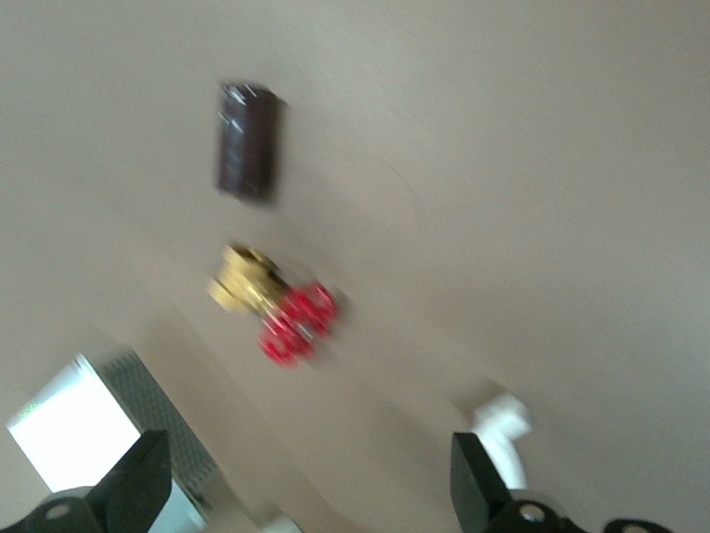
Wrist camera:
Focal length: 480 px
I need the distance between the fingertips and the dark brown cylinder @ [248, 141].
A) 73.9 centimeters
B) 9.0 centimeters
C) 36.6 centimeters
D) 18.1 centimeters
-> D
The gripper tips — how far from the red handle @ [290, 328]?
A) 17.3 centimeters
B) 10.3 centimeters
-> B
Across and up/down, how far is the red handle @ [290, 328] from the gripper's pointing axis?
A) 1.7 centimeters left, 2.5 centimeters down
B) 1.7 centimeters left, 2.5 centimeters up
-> B
